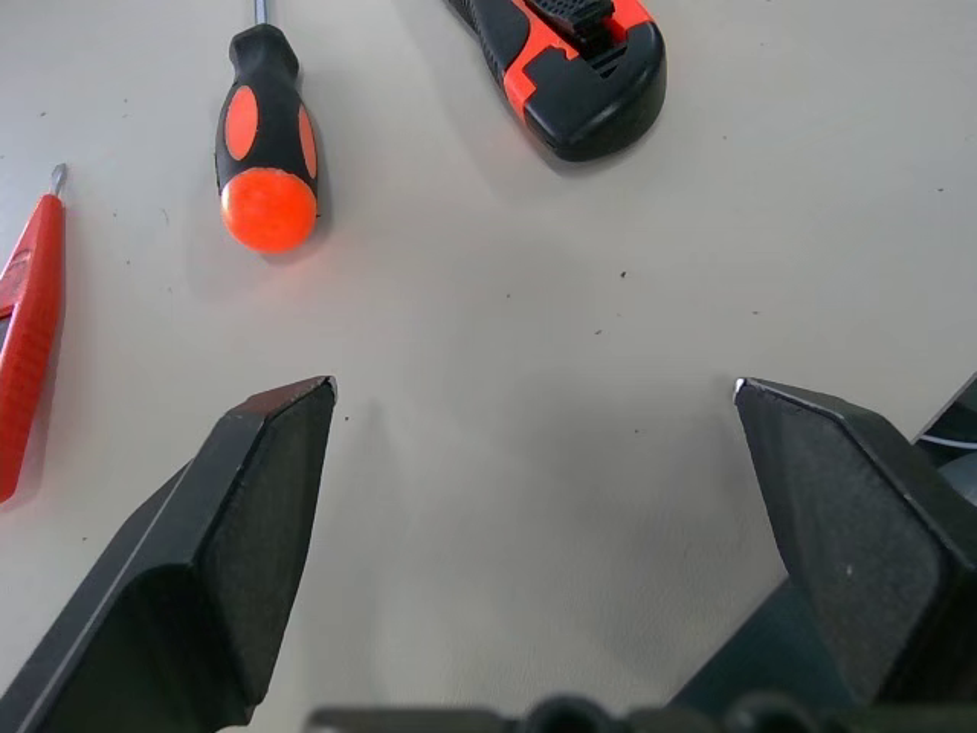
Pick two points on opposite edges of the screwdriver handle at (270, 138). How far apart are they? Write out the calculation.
True size ≈ 2.4 cm
Endpoints: (216, 138), (315, 138)
Apparent size = 315 - 216 = 99 px
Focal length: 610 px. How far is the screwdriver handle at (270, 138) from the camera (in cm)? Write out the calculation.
Distance from the camera = focal length * true size / apparent size = 610 * 2.4 / 99 = 14.8 cm
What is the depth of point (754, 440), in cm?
10.2
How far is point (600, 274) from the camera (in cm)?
12.6
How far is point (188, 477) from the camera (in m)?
0.067
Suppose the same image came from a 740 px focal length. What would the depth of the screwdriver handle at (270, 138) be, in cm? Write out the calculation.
Distance from the camera = focal length * true size / apparent size = 740 * 2.4 / 99 = 17.9 cm
